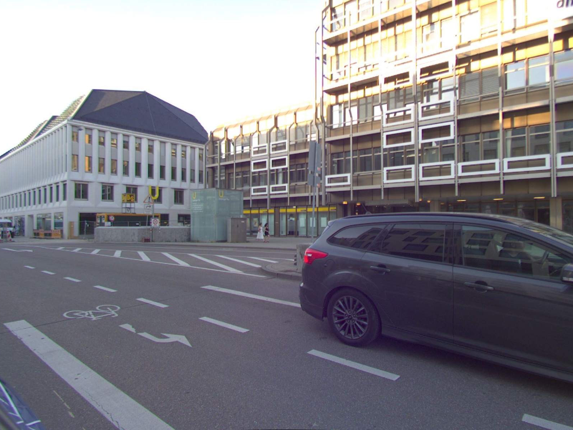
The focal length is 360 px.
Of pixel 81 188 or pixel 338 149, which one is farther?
pixel 81 188

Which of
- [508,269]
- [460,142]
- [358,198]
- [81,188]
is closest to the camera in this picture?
[508,269]

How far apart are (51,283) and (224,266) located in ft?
14.7

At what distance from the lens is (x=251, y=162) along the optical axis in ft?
123

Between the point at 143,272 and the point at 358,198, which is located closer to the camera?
the point at 143,272

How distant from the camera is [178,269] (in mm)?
10280

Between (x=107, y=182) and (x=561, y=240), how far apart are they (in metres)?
47.5

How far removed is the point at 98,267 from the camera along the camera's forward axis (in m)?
11.3

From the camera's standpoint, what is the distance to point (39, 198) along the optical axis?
4889cm

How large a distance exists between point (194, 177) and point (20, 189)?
1079 inches

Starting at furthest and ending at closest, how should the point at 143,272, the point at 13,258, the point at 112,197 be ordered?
the point at 112,197, the point at 13,258, the point at 143,272

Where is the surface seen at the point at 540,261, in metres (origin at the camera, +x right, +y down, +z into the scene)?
(2.81, 0.50, 3.93)

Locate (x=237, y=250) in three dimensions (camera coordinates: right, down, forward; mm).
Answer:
(-2785, 1955, 20280)

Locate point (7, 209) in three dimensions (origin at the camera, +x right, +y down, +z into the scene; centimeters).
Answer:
(-4743, -86, 6097)

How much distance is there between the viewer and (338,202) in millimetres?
29238

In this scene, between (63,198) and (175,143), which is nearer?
(63,198)

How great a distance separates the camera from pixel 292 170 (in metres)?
38.3

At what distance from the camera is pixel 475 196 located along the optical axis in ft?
78.2

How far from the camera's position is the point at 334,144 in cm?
2961

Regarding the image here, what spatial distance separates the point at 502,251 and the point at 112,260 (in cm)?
1271

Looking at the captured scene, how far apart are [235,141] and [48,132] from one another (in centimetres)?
2669

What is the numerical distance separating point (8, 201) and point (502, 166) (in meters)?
72.2

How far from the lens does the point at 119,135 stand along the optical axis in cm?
4485
